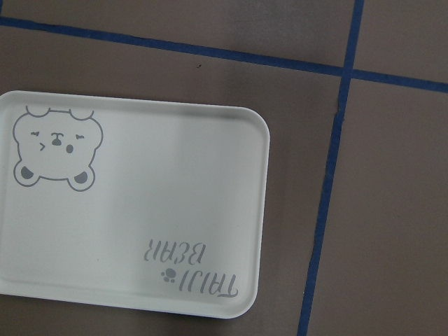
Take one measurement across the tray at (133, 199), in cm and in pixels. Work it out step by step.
Physical size ≈ 22.6 cm
Opposite edges: (120, 307), (136, 100)
Size in pixels = √((136 − 120)² + (307 − 100)²) = 208 px
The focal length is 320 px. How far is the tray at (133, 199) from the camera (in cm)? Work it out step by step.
Distance = focal length × physical size ÷ size in pixels = 320 × 22.6 ÷ 208 = 34.8 cm
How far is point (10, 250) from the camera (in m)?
0.361
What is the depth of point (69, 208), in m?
0.360
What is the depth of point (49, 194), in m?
0.361
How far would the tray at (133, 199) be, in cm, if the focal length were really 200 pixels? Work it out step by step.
Distance = focal length × physical size ÷ size in pixels = 200 × 22.6 ÷ 208 = 21.7 cm
